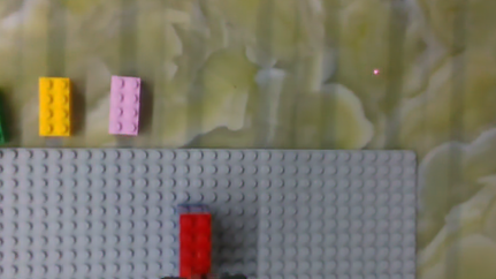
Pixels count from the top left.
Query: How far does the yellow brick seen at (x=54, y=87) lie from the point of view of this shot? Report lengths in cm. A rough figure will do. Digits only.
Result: 28
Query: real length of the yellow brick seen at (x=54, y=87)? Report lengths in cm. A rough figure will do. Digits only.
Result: 3
